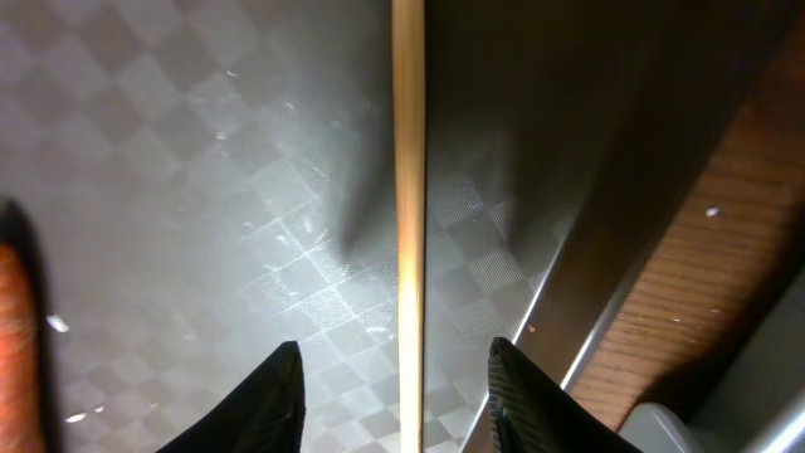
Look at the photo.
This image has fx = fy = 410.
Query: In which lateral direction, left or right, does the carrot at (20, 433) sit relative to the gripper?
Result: Left
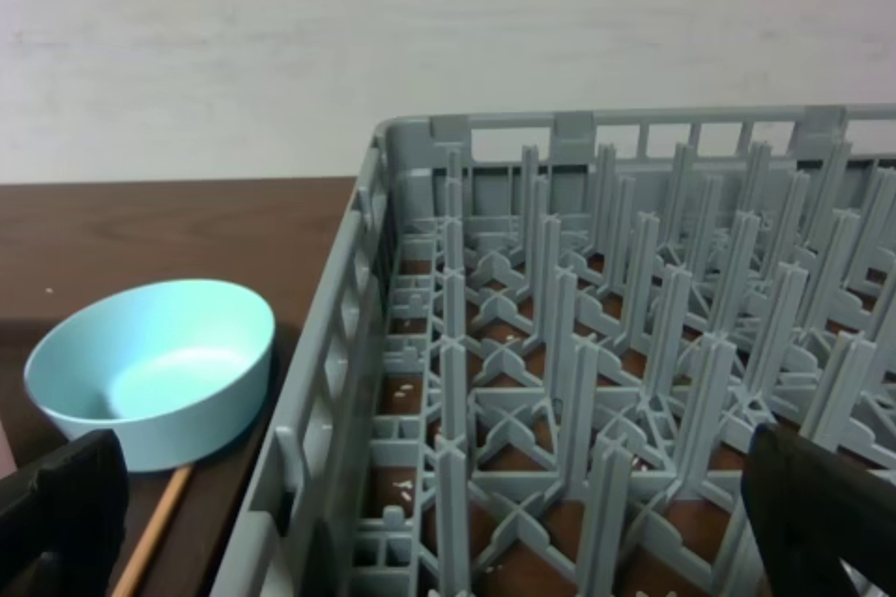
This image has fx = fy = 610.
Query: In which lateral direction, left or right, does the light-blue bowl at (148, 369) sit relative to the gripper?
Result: Left
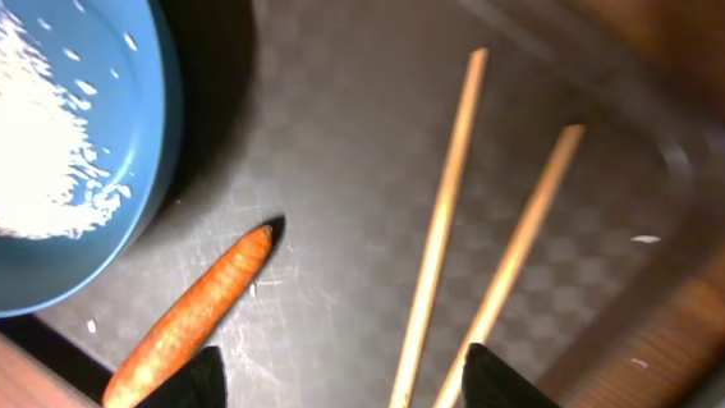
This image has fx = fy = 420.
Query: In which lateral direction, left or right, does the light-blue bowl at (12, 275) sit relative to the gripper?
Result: Left
